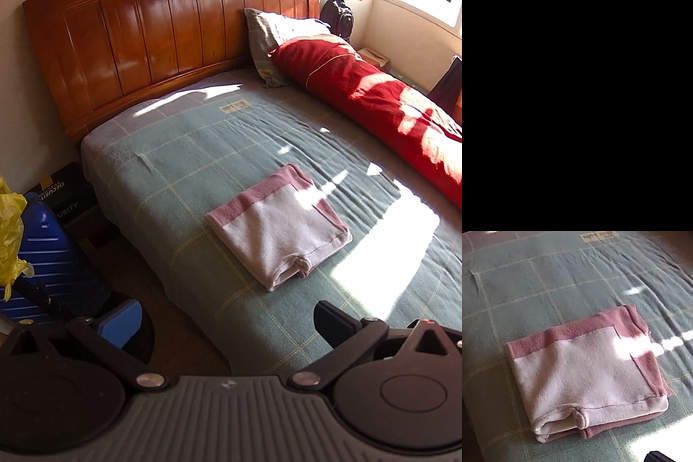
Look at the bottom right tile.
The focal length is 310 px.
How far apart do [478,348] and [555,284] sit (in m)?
0.255

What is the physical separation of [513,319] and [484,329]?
67 mm

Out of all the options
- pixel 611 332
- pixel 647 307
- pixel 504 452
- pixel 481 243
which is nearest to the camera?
pixel 504 452

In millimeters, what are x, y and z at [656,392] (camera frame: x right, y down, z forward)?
(132, 75, 512)

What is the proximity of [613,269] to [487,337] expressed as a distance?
379mm

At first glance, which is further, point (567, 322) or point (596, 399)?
point (567, 322)

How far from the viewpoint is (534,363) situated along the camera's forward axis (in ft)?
1.816

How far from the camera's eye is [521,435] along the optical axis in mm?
500

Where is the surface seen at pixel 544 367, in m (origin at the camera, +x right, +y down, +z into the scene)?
(-0.057, 0.036, 0.544)

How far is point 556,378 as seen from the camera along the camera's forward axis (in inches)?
20.61

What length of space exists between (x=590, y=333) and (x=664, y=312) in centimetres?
22.3

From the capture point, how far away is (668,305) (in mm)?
730

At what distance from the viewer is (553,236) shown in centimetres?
92.5

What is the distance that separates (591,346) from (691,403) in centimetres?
21.5

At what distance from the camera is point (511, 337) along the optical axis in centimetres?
64.9

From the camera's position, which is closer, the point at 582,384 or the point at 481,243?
the point at 582,384

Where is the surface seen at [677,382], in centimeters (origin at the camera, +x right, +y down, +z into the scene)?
(19.4, 6.6, 58.6)

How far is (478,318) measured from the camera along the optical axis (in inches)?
27.17

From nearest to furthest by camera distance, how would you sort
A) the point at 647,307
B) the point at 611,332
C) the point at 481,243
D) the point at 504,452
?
the point at 504,452 → the point at 611,332 → the point at 647,307 → the point at 481,243

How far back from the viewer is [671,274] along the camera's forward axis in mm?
817

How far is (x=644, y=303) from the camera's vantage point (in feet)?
2.398

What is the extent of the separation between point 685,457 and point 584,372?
227 mm

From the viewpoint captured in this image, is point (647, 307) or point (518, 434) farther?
point (647, 307)
